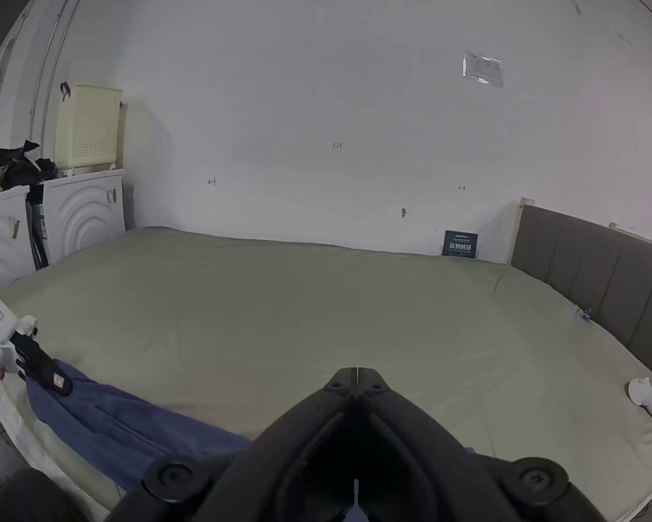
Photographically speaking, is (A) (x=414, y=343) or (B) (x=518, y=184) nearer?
(A) (x=414, y=343)

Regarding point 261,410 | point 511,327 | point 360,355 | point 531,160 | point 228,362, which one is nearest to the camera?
point 261,410

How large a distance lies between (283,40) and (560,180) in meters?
1.623

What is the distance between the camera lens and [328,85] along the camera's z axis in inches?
40.91

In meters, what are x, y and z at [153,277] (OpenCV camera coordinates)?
(-0.553, 0.054, 0.731)

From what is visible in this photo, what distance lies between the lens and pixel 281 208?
4.101ft

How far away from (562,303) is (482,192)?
2.238ft

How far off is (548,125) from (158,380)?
5.859 feet

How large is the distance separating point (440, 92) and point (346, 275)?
3.119ft

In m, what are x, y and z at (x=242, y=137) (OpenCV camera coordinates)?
(-0.424, -0.600, 1.169)

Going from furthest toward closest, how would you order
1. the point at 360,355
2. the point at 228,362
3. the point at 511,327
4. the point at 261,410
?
the point at 511,327 → the point at 360,355 → the point at 228,362 → the point at 261,410

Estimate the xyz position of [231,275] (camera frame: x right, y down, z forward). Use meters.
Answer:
(-0.300, 0.047, 0.803)

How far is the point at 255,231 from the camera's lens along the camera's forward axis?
130.5cm

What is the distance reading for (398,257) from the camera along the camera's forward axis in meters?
1.102

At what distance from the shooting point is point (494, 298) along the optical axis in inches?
27.47

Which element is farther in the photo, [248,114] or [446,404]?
[248,114]

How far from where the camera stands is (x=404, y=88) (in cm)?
99.5

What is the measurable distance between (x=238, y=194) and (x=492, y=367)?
1.263 m

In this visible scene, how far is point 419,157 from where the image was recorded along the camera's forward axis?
1.088 m

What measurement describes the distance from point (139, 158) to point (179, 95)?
45.3cm

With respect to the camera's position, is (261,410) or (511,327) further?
(511,327)

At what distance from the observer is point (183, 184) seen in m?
1.286

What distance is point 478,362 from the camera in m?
0.441
